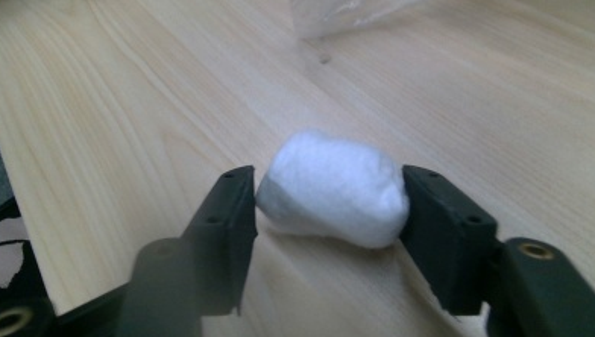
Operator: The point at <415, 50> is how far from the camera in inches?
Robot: 6.0
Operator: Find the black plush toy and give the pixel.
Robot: not in view
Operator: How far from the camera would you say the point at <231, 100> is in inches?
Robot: 6.3
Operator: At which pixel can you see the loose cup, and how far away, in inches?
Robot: no loose cup in this image
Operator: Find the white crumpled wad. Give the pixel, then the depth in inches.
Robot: <330, 204>, 3.4 inches
